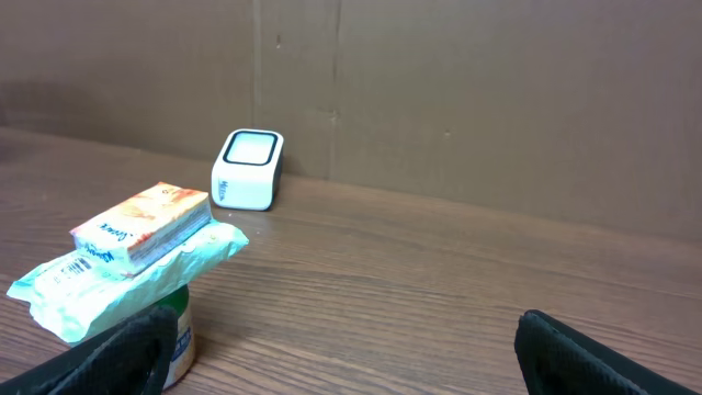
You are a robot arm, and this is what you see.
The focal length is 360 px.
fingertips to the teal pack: 19.2 centimetres
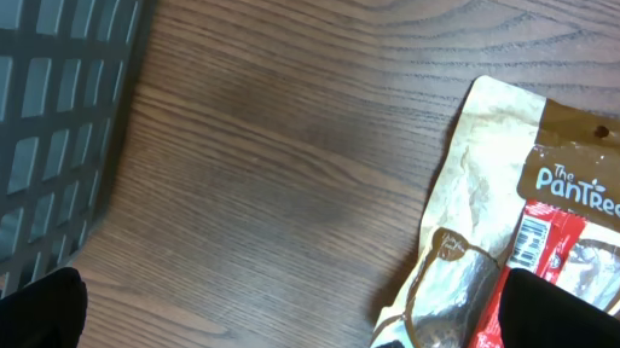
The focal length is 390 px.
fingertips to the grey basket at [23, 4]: 13.4 centimetres
